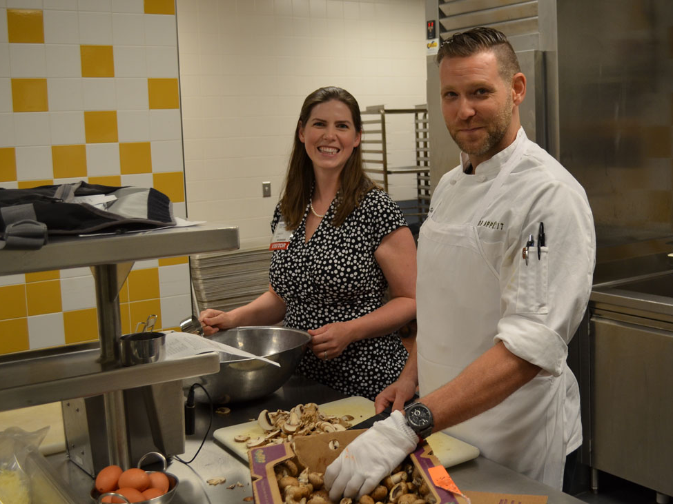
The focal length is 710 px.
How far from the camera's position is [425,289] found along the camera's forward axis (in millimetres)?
1844

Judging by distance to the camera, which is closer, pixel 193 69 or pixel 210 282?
pixel 210 282

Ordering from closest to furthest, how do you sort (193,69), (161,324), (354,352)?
(354,352), (161,324), (193,69)

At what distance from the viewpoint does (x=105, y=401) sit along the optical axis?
1.43m

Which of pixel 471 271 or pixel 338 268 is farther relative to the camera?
pixel 338 268

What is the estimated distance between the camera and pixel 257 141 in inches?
213

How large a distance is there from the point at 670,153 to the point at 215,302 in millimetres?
2312

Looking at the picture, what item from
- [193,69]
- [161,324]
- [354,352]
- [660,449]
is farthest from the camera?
[193,69]

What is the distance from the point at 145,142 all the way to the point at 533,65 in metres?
1.76

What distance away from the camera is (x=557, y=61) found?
287cm

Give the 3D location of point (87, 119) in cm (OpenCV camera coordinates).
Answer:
(-112, -60, 319)

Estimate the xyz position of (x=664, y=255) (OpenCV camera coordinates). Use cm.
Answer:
(156, 2, 337)

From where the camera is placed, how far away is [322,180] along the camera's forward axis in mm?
2516

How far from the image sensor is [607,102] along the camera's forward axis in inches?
121

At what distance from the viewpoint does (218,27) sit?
5.13 metres

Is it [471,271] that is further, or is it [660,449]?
[660,449]

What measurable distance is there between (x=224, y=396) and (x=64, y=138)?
1.81m

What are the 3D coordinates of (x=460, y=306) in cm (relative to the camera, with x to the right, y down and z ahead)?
(30, 13, 172)

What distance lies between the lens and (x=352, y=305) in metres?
2.35

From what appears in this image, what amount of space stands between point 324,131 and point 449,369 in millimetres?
1019

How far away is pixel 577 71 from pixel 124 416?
2358 mm

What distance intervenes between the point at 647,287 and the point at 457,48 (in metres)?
1.99

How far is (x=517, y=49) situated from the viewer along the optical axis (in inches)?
117
